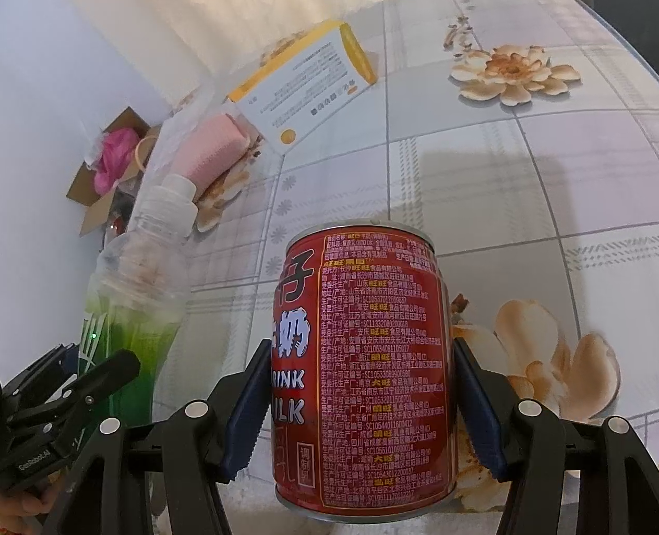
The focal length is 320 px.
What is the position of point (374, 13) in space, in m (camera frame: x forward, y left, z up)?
(0.336, -0.049, 0.348)

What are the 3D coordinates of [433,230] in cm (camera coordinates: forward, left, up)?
(17.5, -5.9, 2.1)

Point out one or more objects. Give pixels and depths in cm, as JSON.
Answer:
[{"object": "red can", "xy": [366, 373], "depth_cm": 7.9}]

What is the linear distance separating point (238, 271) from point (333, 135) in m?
0.134

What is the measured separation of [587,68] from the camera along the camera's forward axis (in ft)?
0.526

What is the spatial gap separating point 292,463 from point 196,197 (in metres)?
0.291

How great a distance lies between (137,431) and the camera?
7.0 cm

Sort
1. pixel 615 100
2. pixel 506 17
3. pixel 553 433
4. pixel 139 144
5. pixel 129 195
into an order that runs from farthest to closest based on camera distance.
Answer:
pixel 129 195, pixel 139 144, pixel 506 17, pixel 615 100, pixel 553 433

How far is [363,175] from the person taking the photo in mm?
218

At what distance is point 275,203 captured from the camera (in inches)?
9.89

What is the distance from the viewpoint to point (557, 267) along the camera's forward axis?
131 millimetres

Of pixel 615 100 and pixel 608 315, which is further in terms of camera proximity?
pixel 615 100

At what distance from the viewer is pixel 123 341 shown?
15.3 cm

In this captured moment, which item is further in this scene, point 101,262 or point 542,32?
point 542,32

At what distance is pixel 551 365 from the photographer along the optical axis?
0.375 ft

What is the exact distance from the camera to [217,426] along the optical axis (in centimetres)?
7.2

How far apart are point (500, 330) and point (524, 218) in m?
0.064

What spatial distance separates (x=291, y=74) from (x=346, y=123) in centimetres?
6.4
